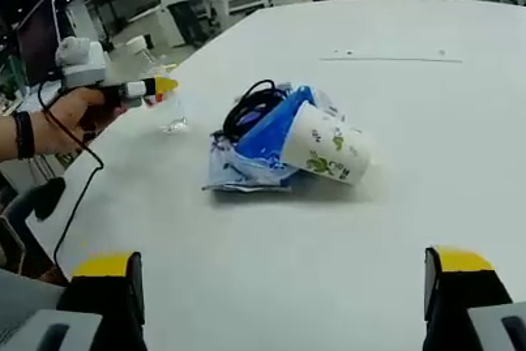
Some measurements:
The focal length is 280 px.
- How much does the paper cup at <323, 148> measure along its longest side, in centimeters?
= 8
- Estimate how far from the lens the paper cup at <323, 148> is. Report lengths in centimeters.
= 25
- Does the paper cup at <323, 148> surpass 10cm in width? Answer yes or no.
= No
